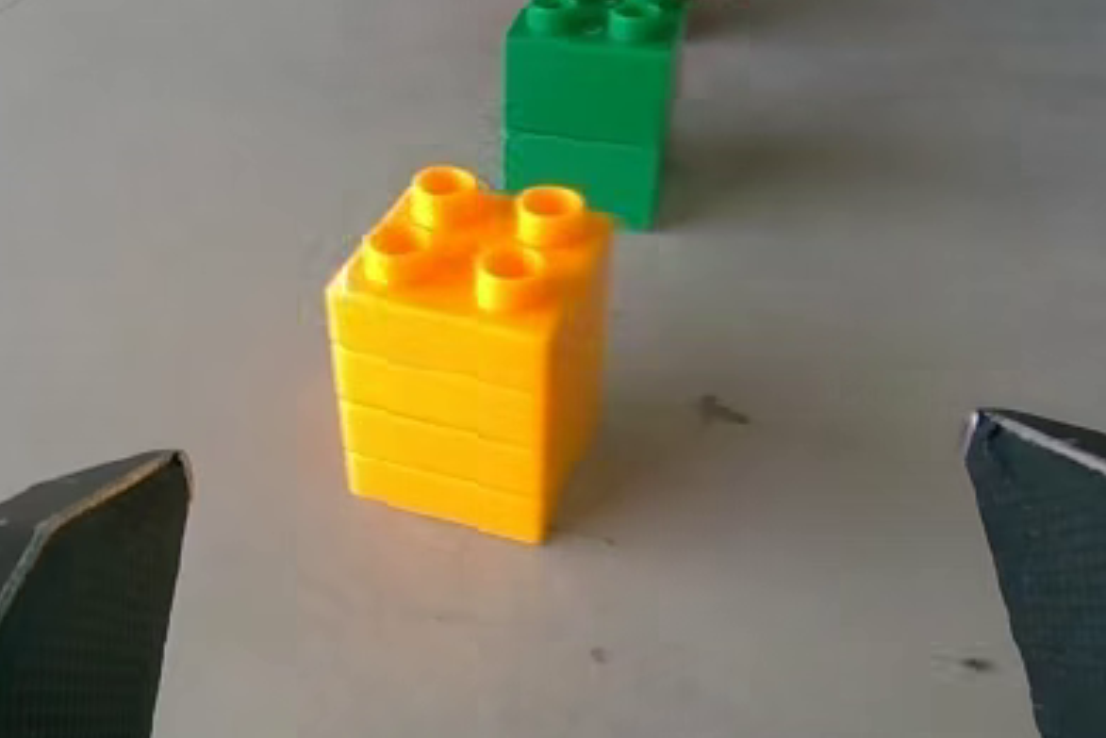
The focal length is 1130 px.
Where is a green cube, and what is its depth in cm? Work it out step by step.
Pixel: (586, 49)
Edge pixels: (504, 43), (676, 63)
Apparent size = √((676 - 504)² + (63 - 43)²) = 173 px
Physical size ≈ 3.2 cm
Distance = focal length × physical size / apparent size = 1130 × 3.2 / 173 = 20.9 cm
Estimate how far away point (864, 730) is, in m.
0.13
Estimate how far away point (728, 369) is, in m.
0.18
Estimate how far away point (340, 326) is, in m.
0.14
